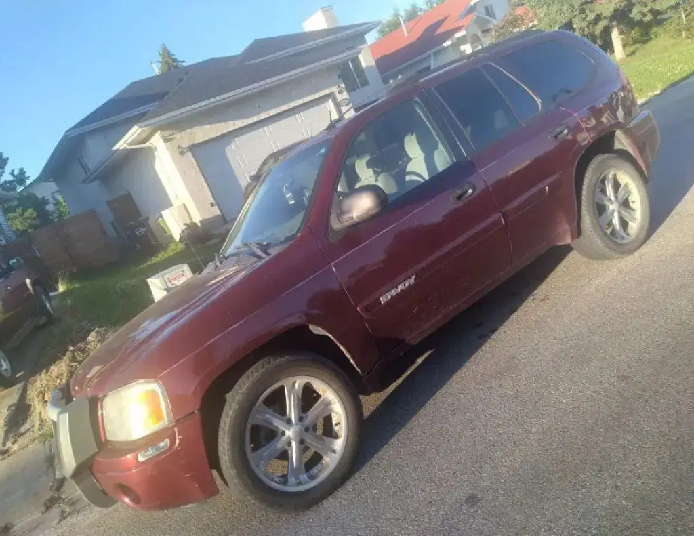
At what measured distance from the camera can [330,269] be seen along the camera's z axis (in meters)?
3.38

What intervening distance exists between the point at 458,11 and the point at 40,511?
131 ft

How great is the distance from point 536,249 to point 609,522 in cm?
235

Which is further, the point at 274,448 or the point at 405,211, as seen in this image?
the point at 405,211

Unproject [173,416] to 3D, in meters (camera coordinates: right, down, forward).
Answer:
(-0.84, 0.71, 2.82)

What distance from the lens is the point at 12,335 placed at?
8516 mm

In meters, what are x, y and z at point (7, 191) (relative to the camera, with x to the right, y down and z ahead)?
(-15.43, -3.48, 26.62)

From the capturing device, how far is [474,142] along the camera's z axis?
4.14m

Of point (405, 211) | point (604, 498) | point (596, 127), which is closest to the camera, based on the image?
point (604, 498)

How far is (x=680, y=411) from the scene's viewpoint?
2.84 meters

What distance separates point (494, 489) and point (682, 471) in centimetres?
80

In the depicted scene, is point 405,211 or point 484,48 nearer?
point 405,211

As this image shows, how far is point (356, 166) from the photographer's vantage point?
3.89 meters

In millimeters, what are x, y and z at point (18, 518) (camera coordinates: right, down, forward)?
(-2423, 1846, 4320)

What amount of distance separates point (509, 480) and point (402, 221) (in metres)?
1.62

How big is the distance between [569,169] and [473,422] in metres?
2.20

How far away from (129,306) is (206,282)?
18.5 feet

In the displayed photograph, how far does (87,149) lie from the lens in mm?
23812

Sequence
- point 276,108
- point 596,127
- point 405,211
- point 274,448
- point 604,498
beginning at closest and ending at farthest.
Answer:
point 604,498 < point 274,448 < point 405,211 < point 596,127 < point 276,108

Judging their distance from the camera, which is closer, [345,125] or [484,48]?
[345,125]

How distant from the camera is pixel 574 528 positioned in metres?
2.40

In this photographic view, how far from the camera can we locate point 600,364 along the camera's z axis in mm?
3500

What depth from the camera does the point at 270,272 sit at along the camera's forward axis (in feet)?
10.7
